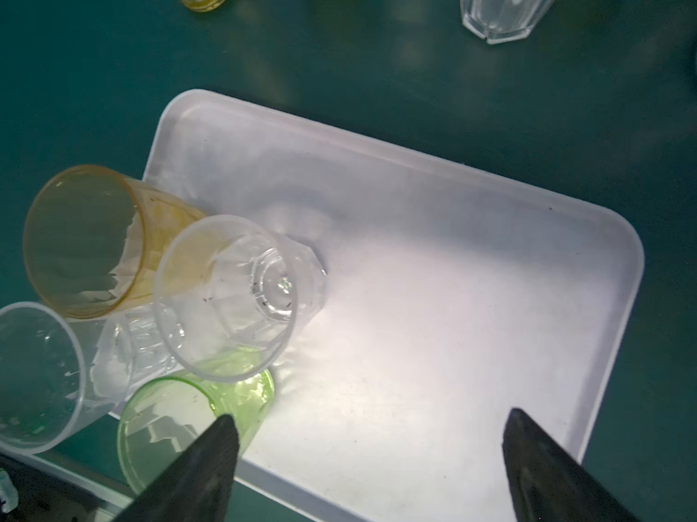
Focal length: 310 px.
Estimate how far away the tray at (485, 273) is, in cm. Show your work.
Actual size: about 27.7 cm
Edge pixels: (307, 515), (414, 151)
Size in pixels = sqrt((414 - 307)^2 + (515 - 151)^2) = 379 px
Depth = focal length * actual size / size in pixels = 310 * 27.7 / 379 = 22.7 cm
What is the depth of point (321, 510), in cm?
24.1
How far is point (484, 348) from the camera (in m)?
0.229
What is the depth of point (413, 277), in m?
0.238
